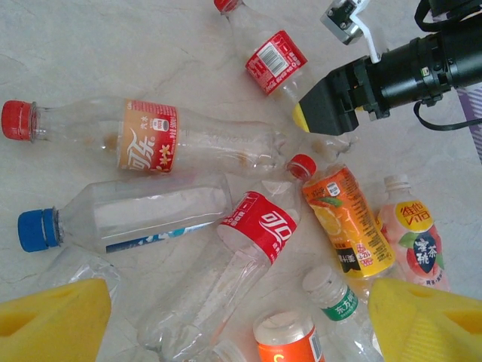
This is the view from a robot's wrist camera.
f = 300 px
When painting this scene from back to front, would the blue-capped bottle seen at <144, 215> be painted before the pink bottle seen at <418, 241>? No
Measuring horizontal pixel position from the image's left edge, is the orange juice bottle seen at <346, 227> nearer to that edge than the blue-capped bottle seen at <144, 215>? No
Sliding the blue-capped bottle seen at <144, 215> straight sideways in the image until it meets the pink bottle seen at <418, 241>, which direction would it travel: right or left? Right
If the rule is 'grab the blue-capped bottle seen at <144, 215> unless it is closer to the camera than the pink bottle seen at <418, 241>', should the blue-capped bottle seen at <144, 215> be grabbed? No
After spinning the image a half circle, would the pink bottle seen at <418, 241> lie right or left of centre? Left
